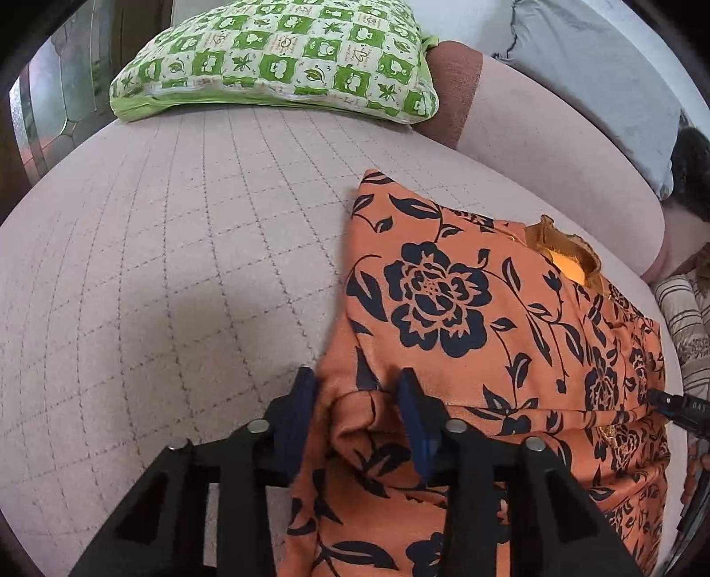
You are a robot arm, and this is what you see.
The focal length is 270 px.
nearer the camera, the quilted beige sofa seat at (178,249) or the spot at pixel (408,77): the quilted beige sofa seat at (178,249)
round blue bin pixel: not visible
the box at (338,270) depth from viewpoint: not in the image
nearer item, the spot at pixel (270,284) vs the spot at pixel (198,450): the spot at pixel (198,450)
